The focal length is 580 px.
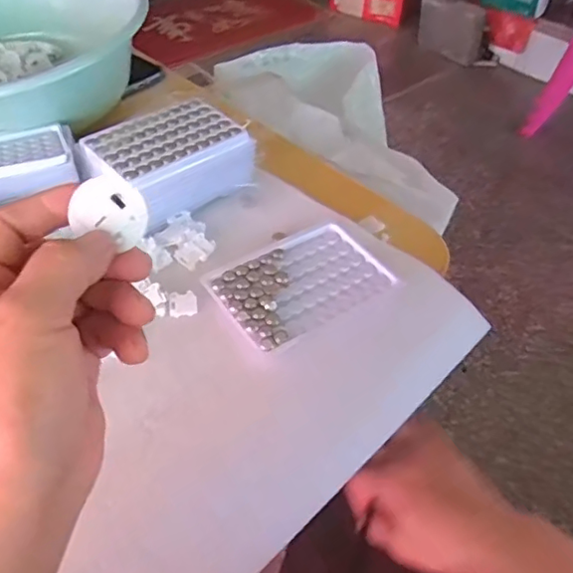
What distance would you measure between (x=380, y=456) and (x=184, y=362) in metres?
0.15

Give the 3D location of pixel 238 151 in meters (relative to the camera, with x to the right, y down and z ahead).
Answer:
(-0.043, -0.119, 0.514)

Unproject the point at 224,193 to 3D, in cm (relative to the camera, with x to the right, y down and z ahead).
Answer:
(-5.6, -8.4, 52.3)

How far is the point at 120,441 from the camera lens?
1.168 feet

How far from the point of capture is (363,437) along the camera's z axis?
0.38 meters

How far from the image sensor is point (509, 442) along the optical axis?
1.19 metres

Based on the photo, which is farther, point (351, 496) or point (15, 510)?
point (351, 496)

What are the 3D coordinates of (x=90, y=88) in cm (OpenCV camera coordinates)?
(-19.6, -19.8, 58.0)

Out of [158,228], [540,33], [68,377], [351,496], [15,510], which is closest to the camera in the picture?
[15,510]

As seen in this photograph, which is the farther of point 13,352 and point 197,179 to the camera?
point 197,179

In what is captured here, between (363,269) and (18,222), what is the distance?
0.28 metres

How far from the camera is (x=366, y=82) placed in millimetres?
880

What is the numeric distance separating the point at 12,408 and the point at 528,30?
2610 mm

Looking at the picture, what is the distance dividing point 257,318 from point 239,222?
0.369 feet

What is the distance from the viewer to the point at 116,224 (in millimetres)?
250

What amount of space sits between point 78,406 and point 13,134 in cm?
41.5

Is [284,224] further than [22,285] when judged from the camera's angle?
Yes

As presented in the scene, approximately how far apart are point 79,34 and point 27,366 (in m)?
0.61

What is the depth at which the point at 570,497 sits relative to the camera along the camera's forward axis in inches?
44.39

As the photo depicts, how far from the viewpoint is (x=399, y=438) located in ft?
1.41

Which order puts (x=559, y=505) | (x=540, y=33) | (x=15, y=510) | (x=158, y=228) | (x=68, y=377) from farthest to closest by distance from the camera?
(x=540, y=33) > (x=559, y=505) > (x=158, y=228) > (x=68, y=377) > (x=15, y=510)

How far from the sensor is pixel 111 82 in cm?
60.1

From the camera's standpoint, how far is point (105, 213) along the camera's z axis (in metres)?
0.25
